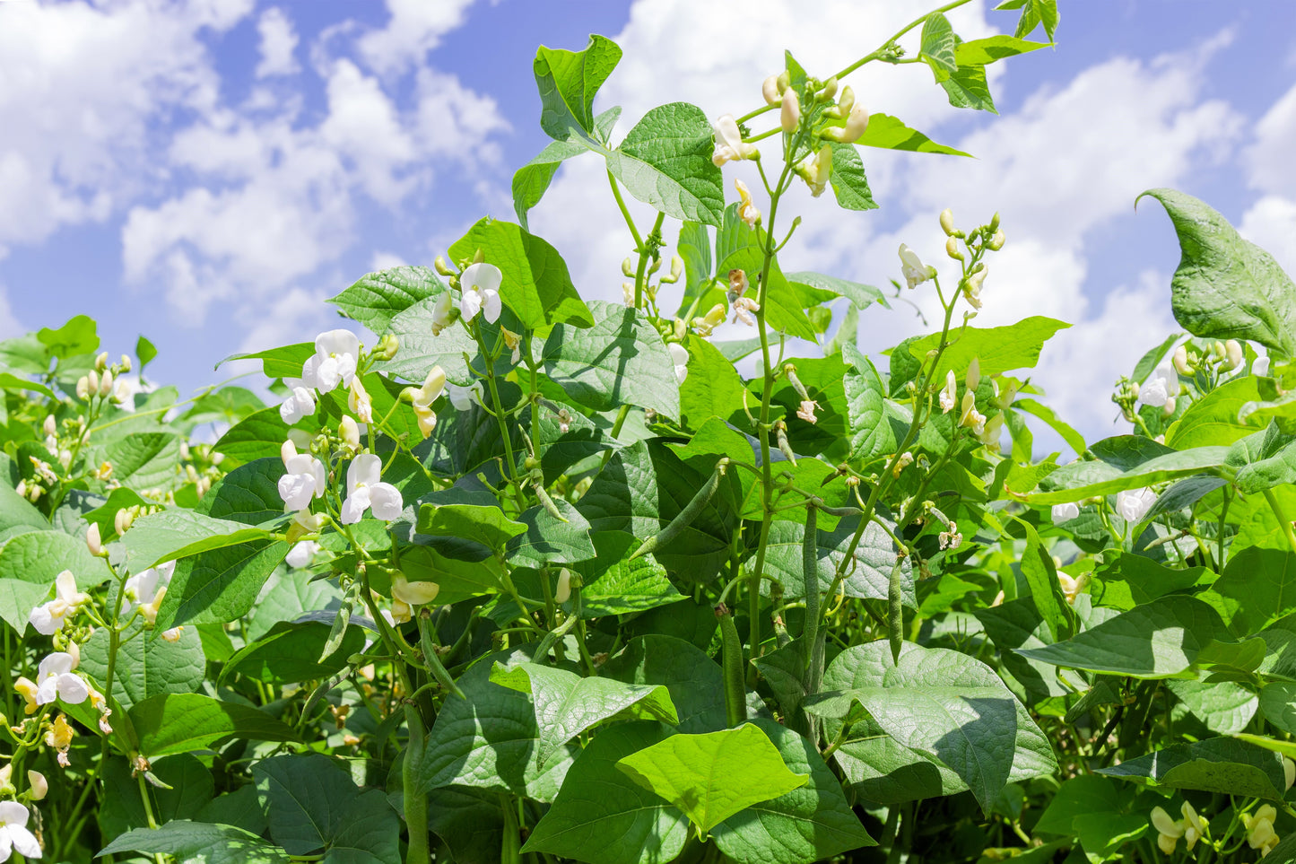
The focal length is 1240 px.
- What's the spatial distance between the green leaf seen at 932,710 and the large green leaf seen at 1141,641? Give it in cm.
- approximately 11.4 cm
- What's the depth to the spot at 1016,350? Give it in cm.
- approximately 65.3 cm
- Depth reading at the large green leaf seen at 1141,641? Give it in cm.
- approximately 58.4 cm
- Find the depth of the green bean pod seen at 733,668. Give it in cm.
- approximately 57.7 cm
- What's the depth to the green leaf seen at 932,710? Give it in cm.
- approximately 55.0 cm
- How far apart are the green bean pod seen at 733,668 and the spot at 547,282 in real space, point to point? Give it in cm.
- approximately 21.3 cm
- Tell me how far into the scene the spot at 547,282 sits, measured from the camera. Give it in cm.
- approximately 63.0 cm
